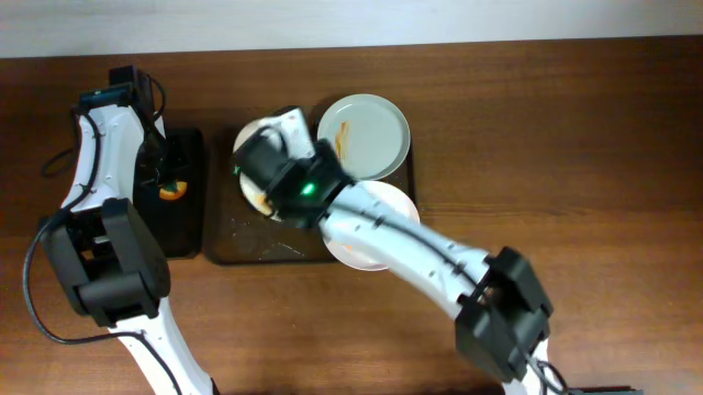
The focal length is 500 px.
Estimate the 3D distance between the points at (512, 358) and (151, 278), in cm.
37.8
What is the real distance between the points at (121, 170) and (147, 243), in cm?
9.6
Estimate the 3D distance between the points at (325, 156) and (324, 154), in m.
0.004
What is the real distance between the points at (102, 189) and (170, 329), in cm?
19.1
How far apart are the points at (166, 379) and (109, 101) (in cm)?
35.6
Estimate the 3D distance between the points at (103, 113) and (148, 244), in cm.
19.9
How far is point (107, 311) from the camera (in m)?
0.544
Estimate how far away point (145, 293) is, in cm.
53.5
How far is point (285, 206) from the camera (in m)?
0.598
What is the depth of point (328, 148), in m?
0.713
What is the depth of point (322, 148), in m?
0.714
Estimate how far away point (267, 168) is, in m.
0.598
